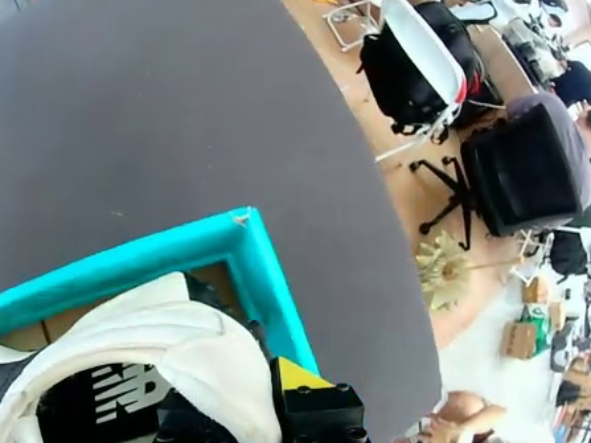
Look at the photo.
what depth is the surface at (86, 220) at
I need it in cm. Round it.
23
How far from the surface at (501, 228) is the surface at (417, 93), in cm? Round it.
75
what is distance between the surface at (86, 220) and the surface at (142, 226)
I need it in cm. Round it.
6
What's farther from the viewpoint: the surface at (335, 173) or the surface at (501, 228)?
surface at (501, 228)
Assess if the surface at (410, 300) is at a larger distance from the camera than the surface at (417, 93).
no
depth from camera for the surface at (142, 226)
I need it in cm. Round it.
25
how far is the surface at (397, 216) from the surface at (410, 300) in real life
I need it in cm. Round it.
12
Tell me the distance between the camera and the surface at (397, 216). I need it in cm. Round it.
37
